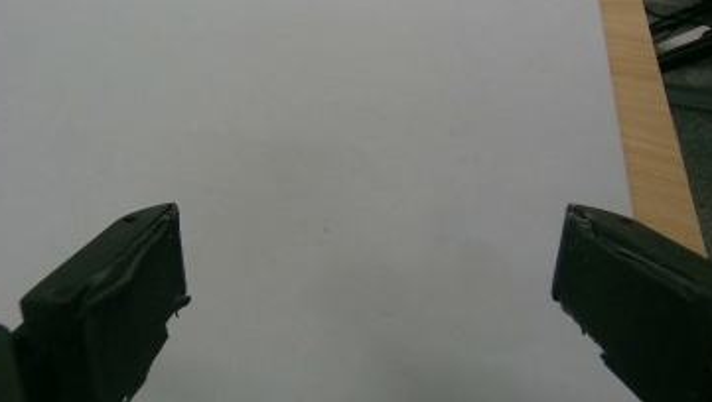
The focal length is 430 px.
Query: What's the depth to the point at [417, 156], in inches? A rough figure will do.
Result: The camera is separated from the point at [417, 156] by 7 inches.
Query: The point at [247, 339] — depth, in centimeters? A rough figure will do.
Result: The camera sees the point at [247, 339] at a depth of 14 centimeters.
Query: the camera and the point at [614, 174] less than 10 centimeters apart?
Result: no
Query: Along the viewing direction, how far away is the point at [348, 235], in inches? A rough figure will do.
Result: From the lens, the point at [348, 235] is about 6 inches away.
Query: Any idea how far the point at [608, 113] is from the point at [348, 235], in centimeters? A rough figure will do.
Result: The distance separating the point at [608, 113] and the point at [348, 235] is roughly 14 centimeters.
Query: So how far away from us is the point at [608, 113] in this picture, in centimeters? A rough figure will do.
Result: The estimated depth of the point at [608, 113] from the camera is 21 centimeters.
